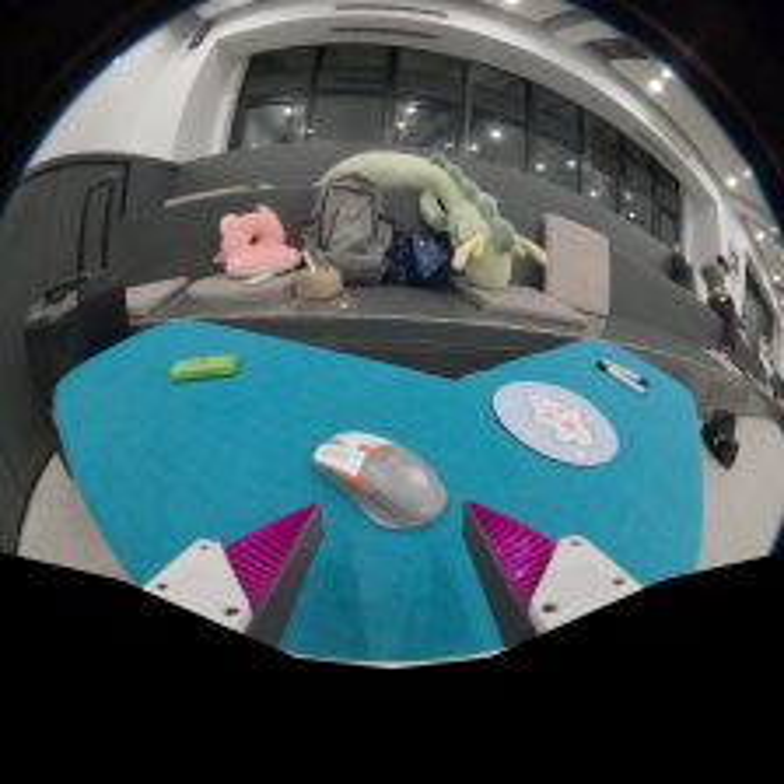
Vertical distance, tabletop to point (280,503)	0.0 centimetres
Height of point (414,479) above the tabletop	3.2 centimetres
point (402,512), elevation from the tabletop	1.6 centimetres
